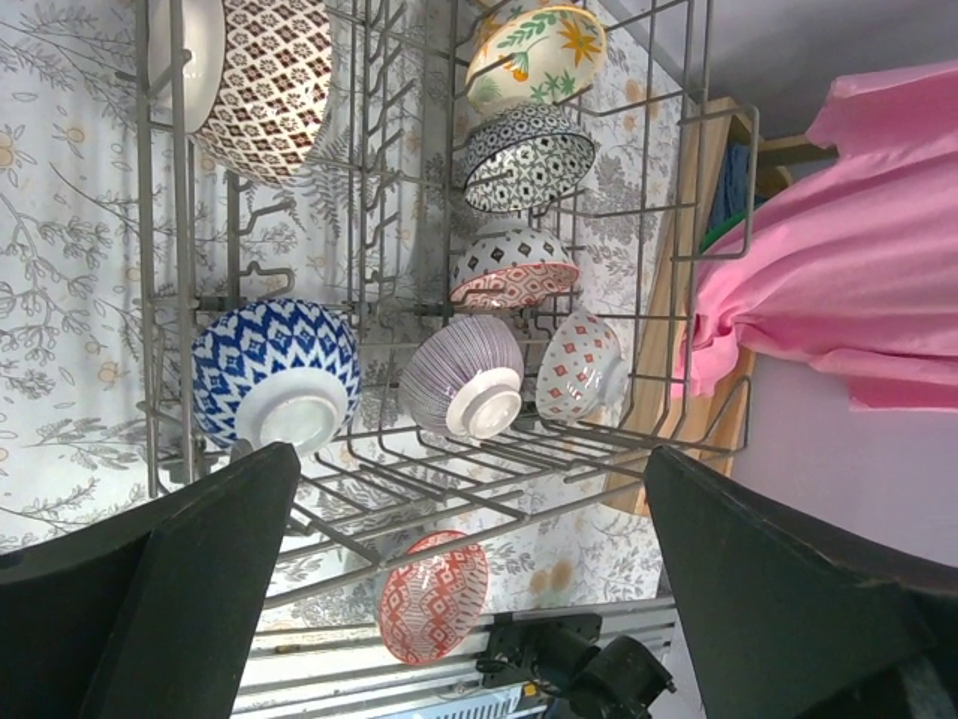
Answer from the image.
How far back from the lens is the bowl located at <530, 153> (millimeters)?
Answer: 487 millimeters.
Estimate how far the bowl located at <530, 153> sits to the left or right of the gripper tips. Use millimeters.
Answer: Right by 45 millimeters.
